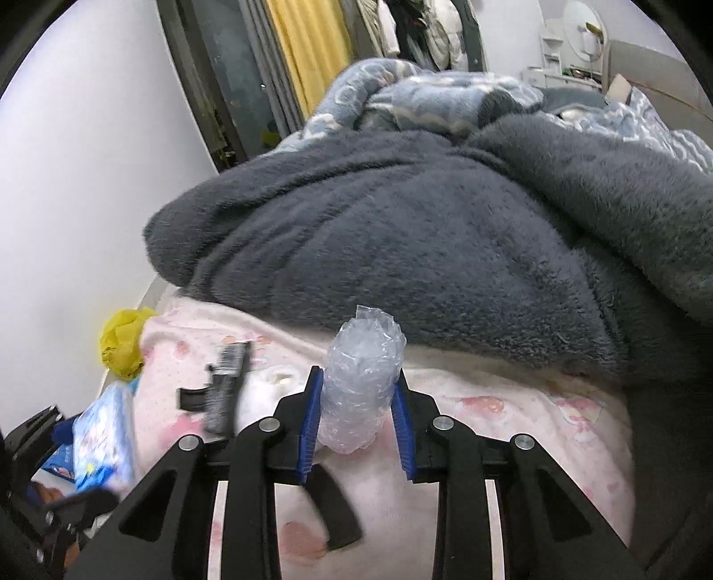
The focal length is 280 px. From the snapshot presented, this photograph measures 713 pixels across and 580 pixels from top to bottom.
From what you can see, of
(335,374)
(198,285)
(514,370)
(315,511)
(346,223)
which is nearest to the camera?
(335,374)

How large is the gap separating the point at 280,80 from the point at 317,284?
183.8 centimetres

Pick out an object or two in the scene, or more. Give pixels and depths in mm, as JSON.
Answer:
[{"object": "crumpled yellow bag", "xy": [122, 342], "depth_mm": 789}, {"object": "dark grey fleece blanket", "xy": [423, 231], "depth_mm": 172}]

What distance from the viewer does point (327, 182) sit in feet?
0.798

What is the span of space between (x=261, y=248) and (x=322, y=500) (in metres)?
0.197

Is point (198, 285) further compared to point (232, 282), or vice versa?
point (198, 285)

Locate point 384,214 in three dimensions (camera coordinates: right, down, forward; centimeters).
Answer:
(2.0, -6.2, 19.0)

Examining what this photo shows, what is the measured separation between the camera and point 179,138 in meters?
1.437

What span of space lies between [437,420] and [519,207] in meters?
0.159

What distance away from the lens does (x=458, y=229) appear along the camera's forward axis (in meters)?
0.167

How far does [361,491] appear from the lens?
131mm

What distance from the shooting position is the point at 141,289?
1088 millimetres

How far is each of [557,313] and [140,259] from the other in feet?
5.262

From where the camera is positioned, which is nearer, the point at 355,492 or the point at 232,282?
the point at 355,492

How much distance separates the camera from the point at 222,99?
61.70 inches

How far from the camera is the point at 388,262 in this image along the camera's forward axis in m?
0.169

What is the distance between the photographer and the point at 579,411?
128 millimetres

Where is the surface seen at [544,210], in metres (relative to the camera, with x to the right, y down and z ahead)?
(0.144, -0.069, 0.165)
